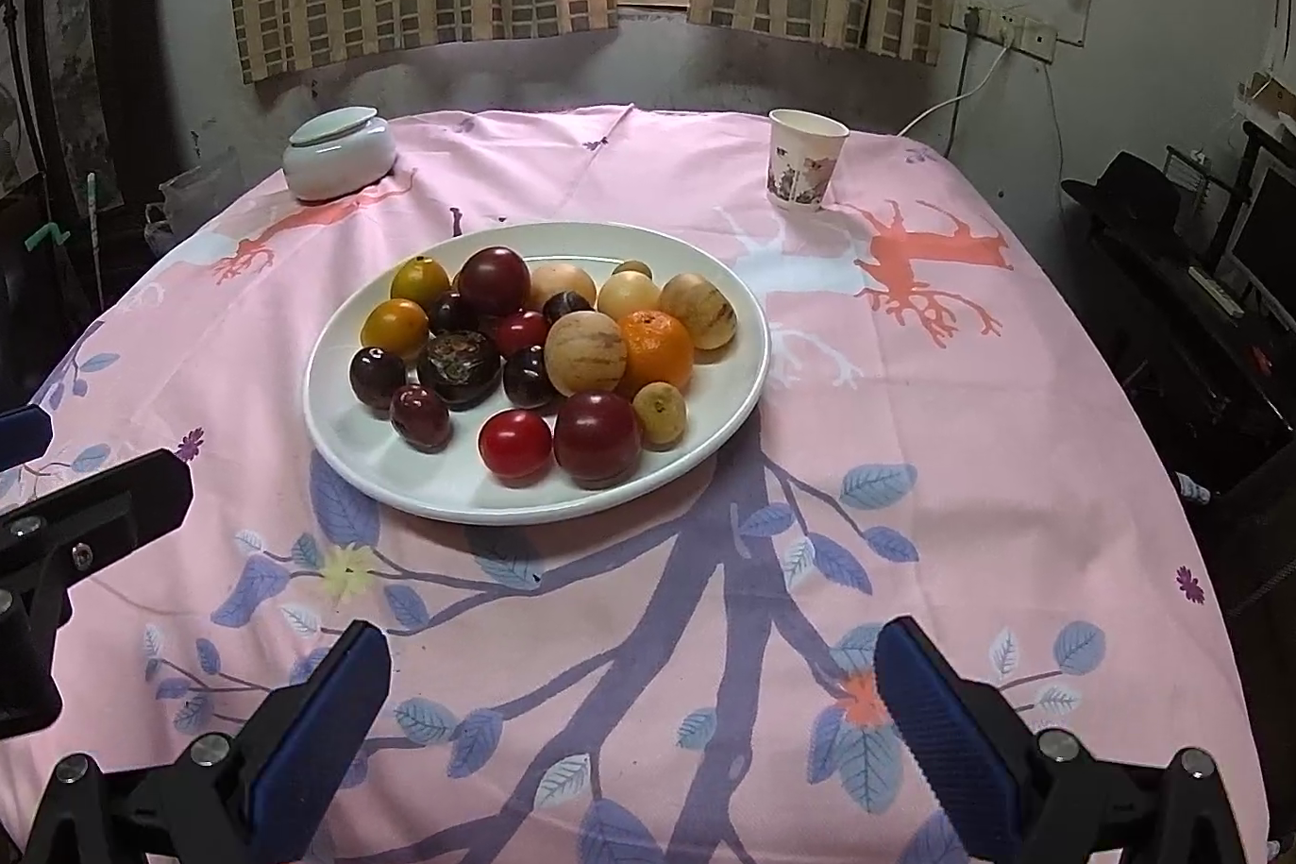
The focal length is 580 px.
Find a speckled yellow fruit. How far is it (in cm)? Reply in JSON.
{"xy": [583, 347], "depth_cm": 25.6}
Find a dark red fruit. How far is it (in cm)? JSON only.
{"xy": [598, 445], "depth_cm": 24.5}
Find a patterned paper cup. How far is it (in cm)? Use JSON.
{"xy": [803, 143], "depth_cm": 42.7}
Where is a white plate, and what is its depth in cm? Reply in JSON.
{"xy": [446, 483], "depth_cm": 26.5}
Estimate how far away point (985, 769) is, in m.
0.066
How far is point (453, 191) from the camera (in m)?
0.509
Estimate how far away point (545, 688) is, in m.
0.206
